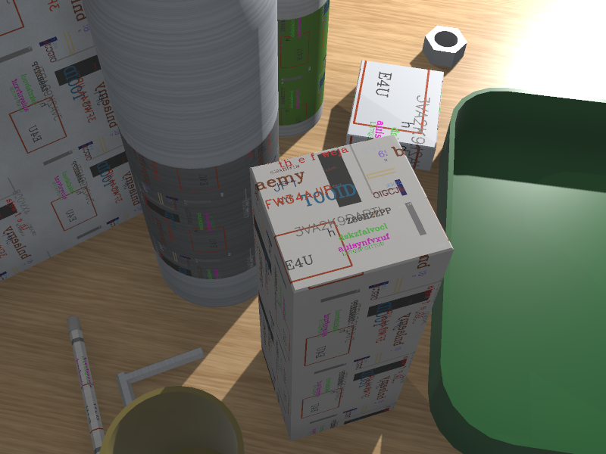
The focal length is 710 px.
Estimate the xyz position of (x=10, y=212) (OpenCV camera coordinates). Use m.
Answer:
(-0.188, -0.009, 0.455)

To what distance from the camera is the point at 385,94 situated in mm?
569

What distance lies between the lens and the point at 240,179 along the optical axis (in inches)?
15.09

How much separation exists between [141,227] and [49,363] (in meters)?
0.12

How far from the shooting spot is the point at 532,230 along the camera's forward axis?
1.741ft

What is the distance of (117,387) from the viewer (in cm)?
46.0

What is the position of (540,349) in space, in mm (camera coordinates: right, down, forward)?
(159, 83, 477)

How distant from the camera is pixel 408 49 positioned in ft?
2.10

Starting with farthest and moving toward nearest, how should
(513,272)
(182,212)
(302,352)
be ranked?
(513,272)
(182,212)
(302,352)

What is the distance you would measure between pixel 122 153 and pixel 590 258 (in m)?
0.34

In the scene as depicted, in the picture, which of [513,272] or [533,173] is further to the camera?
[533,173]

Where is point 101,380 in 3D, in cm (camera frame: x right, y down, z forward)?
(-13.1, 10.0, 46.2)

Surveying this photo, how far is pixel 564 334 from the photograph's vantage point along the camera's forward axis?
48.4 centimetres

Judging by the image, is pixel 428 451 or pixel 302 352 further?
pixel 428 451

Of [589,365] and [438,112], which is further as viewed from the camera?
[438,112]

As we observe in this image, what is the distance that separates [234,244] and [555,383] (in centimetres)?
22.9

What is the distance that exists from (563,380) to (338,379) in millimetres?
176

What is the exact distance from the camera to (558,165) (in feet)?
1.86

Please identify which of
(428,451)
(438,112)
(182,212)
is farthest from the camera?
(438,112)

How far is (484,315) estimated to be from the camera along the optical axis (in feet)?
1.61

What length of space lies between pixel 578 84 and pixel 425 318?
0.37m

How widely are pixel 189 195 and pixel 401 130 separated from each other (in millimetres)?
222

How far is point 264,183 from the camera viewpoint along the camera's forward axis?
0.31m
